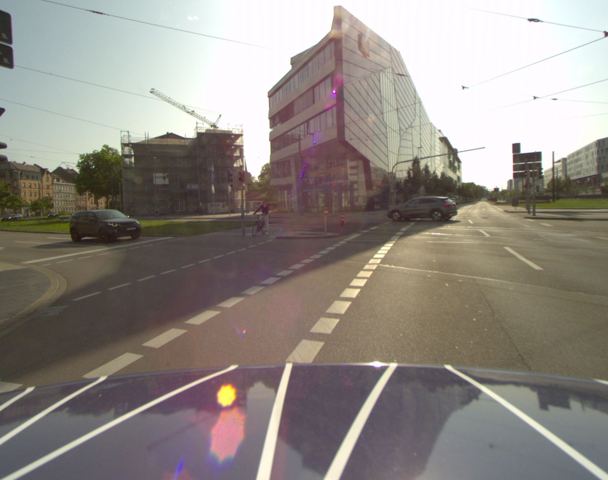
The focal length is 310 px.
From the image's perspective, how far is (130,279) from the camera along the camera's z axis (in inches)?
304

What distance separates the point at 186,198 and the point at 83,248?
4313 cm

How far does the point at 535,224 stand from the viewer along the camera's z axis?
53.6 feet

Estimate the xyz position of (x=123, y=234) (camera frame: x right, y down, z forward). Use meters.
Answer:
(-9.14, -0.31, 15.18)

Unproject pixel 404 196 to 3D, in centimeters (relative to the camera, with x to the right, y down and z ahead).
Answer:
(1768, -798, 5539)

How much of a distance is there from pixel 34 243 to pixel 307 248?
663 inches

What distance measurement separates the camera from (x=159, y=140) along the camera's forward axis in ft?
178

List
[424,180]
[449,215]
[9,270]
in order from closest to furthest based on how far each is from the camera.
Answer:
[9,270], [449,215], [424,180]

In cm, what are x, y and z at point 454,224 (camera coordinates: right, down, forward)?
(850, -96, 1798)

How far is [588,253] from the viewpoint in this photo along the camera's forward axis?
8281 mm

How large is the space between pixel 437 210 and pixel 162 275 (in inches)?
662

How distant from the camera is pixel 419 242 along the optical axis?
11.3 metres

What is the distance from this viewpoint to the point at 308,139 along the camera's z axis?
3848 centimetres

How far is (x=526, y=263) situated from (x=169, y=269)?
899cm

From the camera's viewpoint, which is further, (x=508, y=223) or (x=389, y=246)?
(x=508, y=223)

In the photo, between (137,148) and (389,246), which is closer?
(389,246)

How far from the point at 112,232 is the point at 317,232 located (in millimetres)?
10130

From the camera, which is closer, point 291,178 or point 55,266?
point 55,266

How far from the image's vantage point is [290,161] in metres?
48.5

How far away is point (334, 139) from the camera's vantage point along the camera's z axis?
109ft

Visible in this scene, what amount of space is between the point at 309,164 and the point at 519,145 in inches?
1089

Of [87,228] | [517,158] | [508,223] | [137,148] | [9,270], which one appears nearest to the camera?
[9,270]

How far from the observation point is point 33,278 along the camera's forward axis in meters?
8.28
